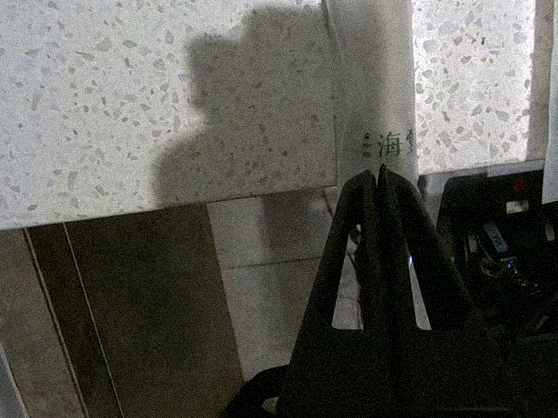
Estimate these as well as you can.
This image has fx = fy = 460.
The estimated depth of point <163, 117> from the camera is 182 millimetres.
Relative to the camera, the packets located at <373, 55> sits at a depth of 153 millimetres.
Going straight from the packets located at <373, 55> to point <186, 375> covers 854 millimetres.
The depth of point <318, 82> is 173 millimetres.
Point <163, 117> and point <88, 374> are 490 millimetres apart.
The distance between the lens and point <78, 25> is 176 millimetres.
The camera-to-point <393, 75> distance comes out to 155 millimetres.
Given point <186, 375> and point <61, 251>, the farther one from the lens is point <186, 375>.
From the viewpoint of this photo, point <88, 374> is 575 millimetres away.
